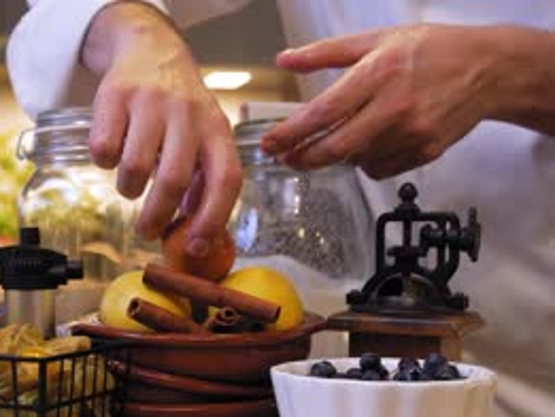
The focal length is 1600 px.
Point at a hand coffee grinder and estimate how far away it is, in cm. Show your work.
Position in the image: (413, 286)
Opposite edges: (385, 356), (443, 213)
Apparent size = √((443 − 385)² + (356 − 213)²) = 154 px
Physical size ≈ 9.9 cm
Depth = focal length × physical size ÷ apparent size = 1600 × 9.9 ÷ 154 = 102.9 cm
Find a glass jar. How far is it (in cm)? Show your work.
Position in the image: (303, 224)
Opposite edges: (241, 124), (343, 349)
Apparent size = √((343 − 241)² + (349 − 124)²) = 247 px
Physical size ≈ 18.2 cm
Depth = focal length × physical size ÷ apparent size = 1600 × 18.2 ÷ 247 = 117.9 cm
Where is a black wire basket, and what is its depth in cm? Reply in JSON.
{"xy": [13, 413], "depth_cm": 88.6}
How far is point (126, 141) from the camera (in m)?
0.99
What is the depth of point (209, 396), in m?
0.96
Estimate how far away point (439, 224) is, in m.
1.06
